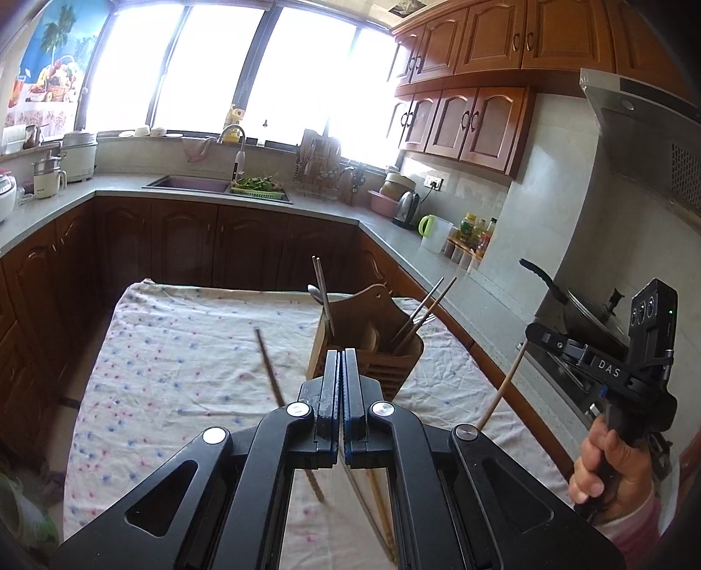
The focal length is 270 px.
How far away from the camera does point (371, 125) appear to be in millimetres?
1814

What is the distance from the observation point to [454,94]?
1.046 metres

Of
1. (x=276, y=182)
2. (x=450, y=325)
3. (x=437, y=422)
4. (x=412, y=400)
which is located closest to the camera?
(x=437, y=422)

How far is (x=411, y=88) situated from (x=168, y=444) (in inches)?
76.00

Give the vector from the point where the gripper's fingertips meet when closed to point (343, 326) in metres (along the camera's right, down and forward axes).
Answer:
(0.010, 0.022, 0.266)

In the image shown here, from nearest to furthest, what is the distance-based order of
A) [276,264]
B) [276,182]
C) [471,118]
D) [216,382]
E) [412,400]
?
[216,382] < [412,400] < [471,118] < [276,264] < [276,182]

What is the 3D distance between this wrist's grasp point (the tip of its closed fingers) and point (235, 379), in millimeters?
318

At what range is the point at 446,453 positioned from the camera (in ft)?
0.209

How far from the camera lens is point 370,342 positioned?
0.368 meters

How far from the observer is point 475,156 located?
968 mm

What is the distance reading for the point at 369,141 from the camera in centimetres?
187.6

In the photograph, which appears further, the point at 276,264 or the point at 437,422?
the point at 276,264

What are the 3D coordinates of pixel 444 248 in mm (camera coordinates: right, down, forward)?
(530, -192, 1251)

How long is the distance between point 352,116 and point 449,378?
1.927 m

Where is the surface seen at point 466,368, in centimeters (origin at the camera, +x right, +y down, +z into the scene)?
(30.2, 18.9, 56.1)

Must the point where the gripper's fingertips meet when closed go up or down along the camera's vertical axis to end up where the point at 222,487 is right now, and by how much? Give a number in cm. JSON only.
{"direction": "down", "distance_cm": 2.0}

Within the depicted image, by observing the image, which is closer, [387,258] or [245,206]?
[387,258]

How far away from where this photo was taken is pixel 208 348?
423mm

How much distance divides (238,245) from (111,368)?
104.0 centimetres

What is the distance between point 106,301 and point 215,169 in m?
1.065

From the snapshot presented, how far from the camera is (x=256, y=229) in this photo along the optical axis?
126.3 centimetres

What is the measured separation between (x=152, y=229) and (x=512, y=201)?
161.1 cm

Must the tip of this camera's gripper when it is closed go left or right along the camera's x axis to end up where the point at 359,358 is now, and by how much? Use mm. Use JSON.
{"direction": "right", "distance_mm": 31}

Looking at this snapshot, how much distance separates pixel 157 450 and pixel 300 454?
0.313m

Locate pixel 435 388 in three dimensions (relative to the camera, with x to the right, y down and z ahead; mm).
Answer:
(196, 199, 487)

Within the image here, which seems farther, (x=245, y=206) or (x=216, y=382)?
(x=245, y=206)

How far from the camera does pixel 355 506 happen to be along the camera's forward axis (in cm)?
25.2
